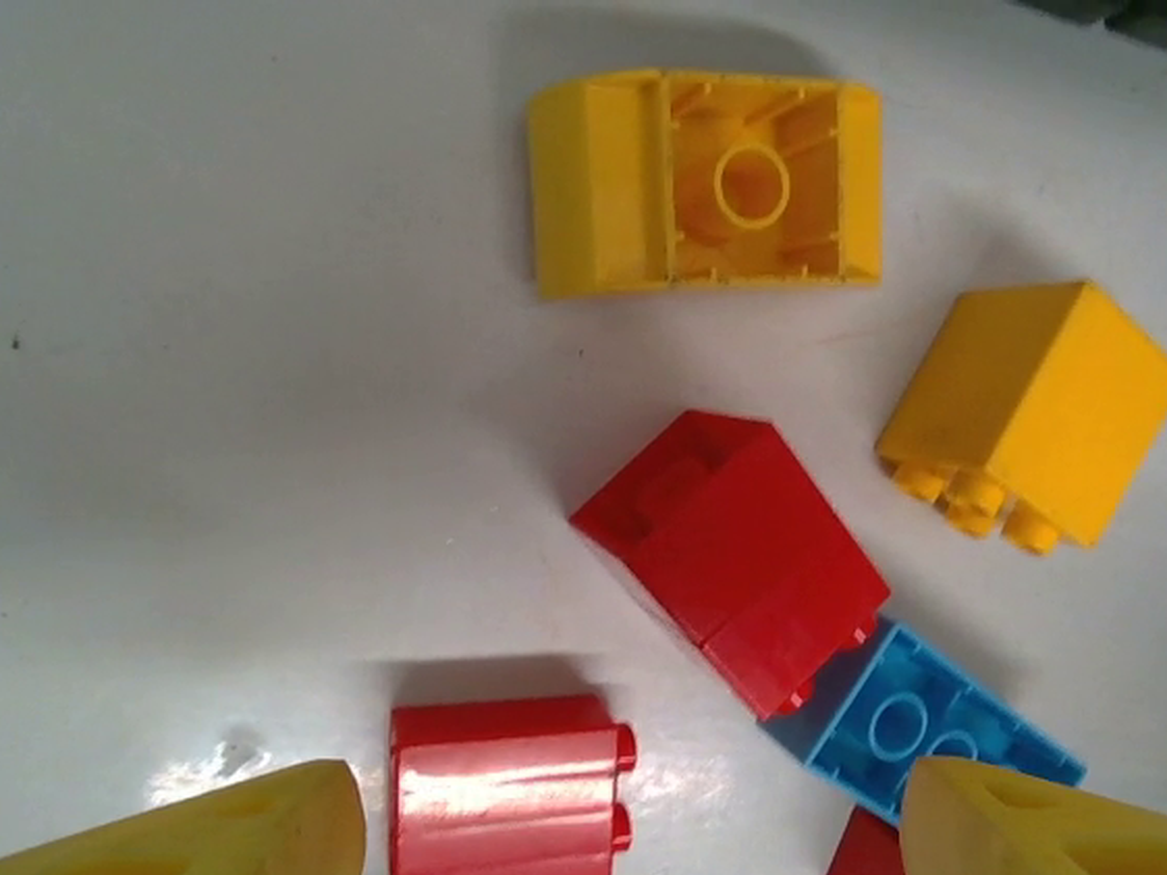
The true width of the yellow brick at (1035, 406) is four centimetres.
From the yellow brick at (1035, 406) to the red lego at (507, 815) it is eleven centimetres.
